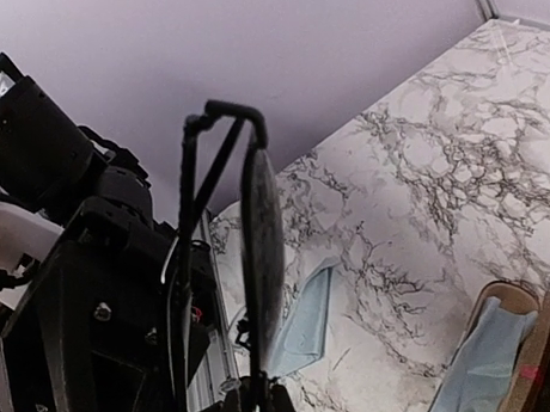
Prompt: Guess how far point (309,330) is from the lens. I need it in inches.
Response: 17.9 in

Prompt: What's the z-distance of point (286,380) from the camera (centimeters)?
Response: 42.5 cm

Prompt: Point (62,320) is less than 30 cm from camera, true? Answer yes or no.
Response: Yes

